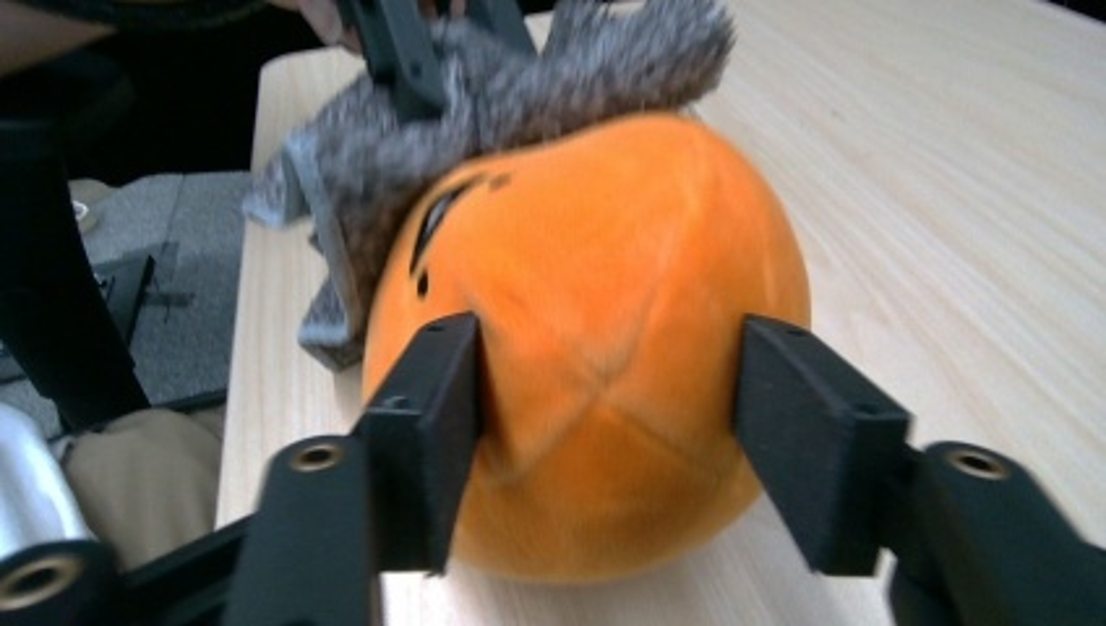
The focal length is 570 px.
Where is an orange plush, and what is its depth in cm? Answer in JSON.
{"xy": [603, 238], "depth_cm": 9.5}
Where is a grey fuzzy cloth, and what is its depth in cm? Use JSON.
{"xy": [635, 61], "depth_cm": 14.1}
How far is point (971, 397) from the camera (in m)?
0.20
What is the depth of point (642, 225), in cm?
9.5
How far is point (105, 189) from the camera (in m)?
1.50
